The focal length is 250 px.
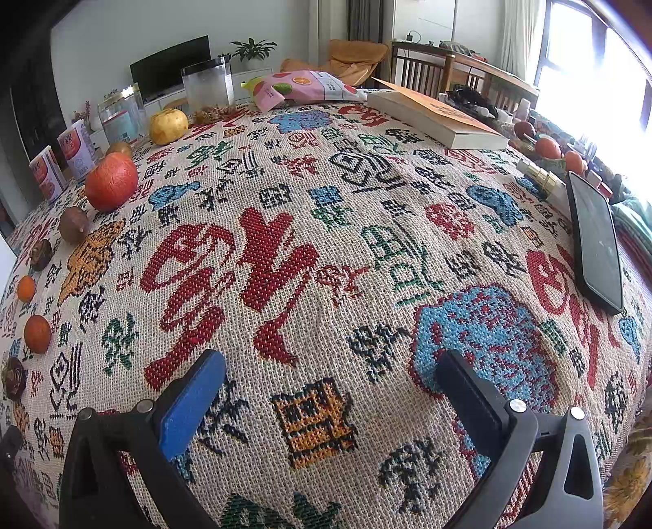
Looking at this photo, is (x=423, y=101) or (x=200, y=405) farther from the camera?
(x=423, y=101)

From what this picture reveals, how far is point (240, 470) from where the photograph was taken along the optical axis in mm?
79

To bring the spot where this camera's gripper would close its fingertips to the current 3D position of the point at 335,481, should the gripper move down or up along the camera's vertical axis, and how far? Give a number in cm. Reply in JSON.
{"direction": "down", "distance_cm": 4.6}

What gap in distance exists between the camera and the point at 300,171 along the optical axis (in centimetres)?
19.0

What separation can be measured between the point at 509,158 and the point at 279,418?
41.1 cm

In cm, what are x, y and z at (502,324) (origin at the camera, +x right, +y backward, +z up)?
(10.0, -11.9, -2.5)

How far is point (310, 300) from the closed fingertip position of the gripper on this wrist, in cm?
2.8

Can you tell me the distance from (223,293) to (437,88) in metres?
2.026

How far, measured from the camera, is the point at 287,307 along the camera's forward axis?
12.8 centimetres

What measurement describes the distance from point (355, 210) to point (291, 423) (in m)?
0.140

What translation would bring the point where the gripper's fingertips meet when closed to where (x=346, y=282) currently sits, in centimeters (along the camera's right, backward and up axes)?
(0.8, -0.7, 3.6)

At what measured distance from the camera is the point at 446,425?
90 millimetres

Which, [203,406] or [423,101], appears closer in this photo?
[203,406]

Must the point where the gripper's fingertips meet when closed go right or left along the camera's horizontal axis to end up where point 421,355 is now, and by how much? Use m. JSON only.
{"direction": "right", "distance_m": 0.043}

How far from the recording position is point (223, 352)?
113mm

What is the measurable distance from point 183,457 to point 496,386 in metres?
0.155

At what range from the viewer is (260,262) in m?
0.146

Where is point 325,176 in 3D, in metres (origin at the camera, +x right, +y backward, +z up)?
(-0.003, -0.193, 0.085)

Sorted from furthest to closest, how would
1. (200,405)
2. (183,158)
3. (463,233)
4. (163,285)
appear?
(183,158) → (463,233) → (163,285) → (200,405)

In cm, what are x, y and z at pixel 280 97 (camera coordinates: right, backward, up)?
(-7.6, -31.0, 28.6)

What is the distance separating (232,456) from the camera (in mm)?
83

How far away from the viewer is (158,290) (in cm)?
13.2

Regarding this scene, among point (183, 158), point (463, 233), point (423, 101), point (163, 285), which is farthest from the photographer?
point (423, 101)

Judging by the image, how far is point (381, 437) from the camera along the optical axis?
0.089m

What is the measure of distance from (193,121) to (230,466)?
476 mm

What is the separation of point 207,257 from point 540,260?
9.76 inches

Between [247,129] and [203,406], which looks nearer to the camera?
[203,406]
